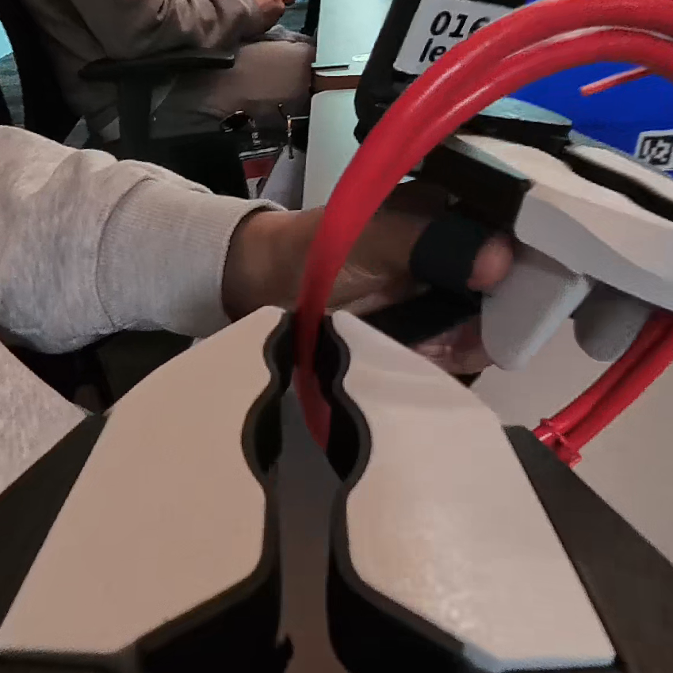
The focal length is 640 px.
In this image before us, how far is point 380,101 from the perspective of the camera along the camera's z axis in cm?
23.4

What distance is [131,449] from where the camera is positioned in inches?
3.49

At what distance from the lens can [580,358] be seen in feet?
1.087

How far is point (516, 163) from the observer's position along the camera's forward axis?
0.607 feet
